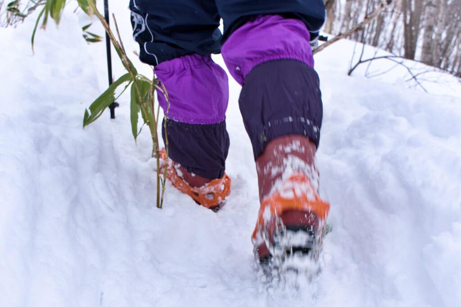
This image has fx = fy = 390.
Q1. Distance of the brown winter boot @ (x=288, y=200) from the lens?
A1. 0.712 m

